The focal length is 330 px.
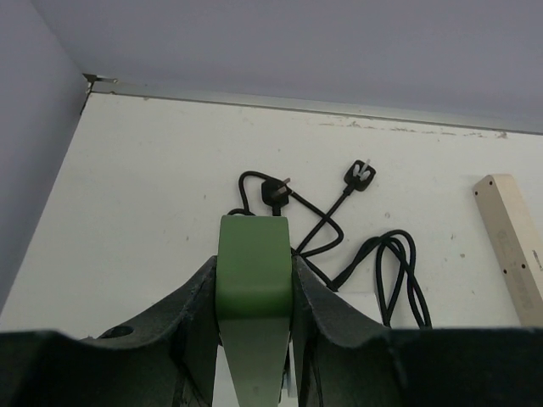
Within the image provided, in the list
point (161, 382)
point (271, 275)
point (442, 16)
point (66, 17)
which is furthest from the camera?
point (66, 17)

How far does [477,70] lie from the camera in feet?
1.47

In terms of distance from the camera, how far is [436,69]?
0.45 metres

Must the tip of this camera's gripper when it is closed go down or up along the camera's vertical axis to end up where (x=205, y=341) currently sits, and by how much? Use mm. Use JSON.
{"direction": "down", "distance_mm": 18}

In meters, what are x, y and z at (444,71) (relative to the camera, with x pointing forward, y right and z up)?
(0.454, 0.232, 0.187)

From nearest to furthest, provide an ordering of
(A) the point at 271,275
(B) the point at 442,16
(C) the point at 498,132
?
(A) the point at 271,275 → (B) the point at 442,16 → (C) the point at 498,132

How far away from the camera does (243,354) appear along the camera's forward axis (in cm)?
14.6

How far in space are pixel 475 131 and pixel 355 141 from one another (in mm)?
191

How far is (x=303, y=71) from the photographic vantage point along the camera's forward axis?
48.0cm

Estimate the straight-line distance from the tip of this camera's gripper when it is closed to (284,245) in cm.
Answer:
2.0

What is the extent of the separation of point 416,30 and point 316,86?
0.514ft

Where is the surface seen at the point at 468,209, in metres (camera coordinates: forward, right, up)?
(0.455, 0.266, -0.005)

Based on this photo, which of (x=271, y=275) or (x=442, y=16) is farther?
(x=442, y=16)

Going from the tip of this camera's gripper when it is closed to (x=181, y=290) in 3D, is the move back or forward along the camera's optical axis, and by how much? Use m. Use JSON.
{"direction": "back", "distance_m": 0.044}

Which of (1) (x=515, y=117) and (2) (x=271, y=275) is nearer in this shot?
(2) (x=271, y=275)

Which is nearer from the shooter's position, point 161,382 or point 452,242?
point 161,382

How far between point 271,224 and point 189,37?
0.40 m

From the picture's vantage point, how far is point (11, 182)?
0.42 metres

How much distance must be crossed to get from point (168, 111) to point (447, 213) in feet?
1.43

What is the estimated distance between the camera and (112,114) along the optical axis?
0.51 metres

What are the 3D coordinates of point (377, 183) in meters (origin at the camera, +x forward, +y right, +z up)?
(0.469, 0.142, 0.032)

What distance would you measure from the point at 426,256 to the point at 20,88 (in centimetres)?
56.9

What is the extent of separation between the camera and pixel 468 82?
0.47 meters

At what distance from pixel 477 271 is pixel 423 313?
114 mm

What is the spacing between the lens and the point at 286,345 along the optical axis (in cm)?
14.1

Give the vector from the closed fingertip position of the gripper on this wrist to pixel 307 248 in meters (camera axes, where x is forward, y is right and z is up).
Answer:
(0.281, 0.048, -0.031)

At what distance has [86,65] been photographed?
51.5 cm
